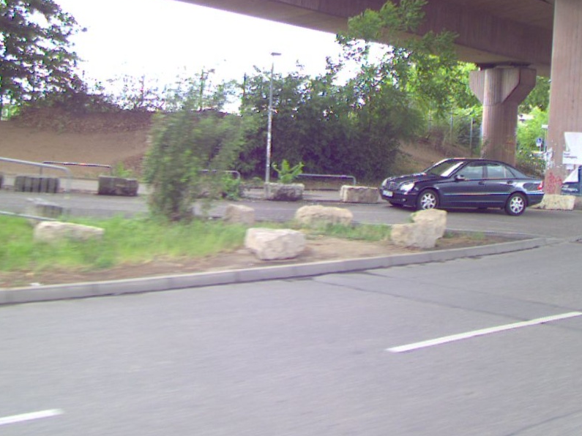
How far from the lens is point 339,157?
26638 mm

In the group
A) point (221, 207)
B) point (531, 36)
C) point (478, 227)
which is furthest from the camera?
point (531, 36)

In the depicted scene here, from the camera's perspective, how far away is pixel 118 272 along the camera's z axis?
30.0ft

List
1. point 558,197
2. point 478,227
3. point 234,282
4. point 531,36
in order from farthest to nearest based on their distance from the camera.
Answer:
point 531,36 → point 558,197 → point 478,227 → point 234,282

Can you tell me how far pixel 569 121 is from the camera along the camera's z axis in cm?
2410

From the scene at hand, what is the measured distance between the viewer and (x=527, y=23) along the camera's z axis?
41863 mm

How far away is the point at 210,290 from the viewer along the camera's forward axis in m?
8.72

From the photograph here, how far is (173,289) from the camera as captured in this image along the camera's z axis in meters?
8.70

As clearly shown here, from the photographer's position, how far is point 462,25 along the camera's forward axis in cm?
3881

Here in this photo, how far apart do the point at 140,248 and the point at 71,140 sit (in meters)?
17.7

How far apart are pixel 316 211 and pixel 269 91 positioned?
10.7m

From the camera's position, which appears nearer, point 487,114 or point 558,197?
point 558,197

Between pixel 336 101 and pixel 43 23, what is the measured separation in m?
16.0

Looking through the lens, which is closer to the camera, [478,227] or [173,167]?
[173,167]

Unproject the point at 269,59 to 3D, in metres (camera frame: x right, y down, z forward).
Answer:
(-0.76, -5.12, 23.89)

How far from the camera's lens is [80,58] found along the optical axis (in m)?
29.0

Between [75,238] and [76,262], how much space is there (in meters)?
1.16

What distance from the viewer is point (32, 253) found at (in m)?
9.22

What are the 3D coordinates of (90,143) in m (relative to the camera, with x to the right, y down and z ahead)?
(-7.52, -2.66, 26.44)

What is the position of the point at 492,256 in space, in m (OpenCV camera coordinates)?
(3.36, 0.61, 12.43)

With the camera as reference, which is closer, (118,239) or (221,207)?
(118,239)

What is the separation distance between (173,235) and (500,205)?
12.7 meters

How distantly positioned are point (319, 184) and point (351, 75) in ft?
12.9
